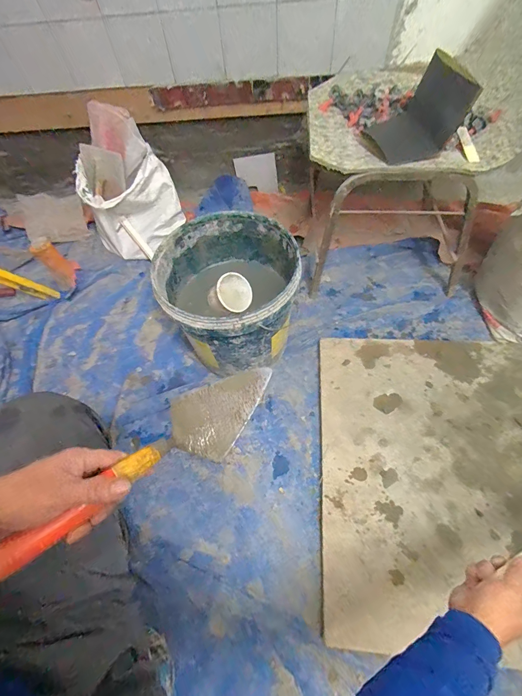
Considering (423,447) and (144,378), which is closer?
(423,447)

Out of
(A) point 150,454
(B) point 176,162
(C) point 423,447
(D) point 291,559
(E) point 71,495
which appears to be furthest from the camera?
(B) point 176,162

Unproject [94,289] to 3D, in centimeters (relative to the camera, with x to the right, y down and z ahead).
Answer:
(-55.3, -19.6, 106.5)

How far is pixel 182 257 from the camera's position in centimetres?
75.2

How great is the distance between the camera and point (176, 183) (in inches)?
46.75

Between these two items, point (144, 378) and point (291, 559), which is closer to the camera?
point (291, 559)

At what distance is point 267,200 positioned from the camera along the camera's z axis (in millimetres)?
1234

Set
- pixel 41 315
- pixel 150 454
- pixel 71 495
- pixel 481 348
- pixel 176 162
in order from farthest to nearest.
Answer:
pixel 176 162, pixel 41 315, pixel 481 348, pixel 150 454, pixel 71 495

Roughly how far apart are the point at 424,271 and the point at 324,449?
70.6cm

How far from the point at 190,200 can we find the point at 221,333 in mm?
840

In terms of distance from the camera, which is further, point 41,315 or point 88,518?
point 41,315

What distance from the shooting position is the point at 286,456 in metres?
0.765

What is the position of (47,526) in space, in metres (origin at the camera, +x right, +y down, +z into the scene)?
(-0.210, 0.176, 0.315)

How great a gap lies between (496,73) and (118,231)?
108.1cm

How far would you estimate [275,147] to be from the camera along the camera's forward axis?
44.83 inches

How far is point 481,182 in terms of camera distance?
48.43 inches

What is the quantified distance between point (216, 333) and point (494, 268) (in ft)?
2.458

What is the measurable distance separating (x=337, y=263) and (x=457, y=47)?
65.9 centimetres

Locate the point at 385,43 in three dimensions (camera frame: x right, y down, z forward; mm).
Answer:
(347, -852, 893)

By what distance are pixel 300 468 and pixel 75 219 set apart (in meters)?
1.195

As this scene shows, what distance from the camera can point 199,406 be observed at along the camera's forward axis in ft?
1.475

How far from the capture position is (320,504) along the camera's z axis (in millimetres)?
700

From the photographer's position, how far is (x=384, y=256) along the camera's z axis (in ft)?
3.526
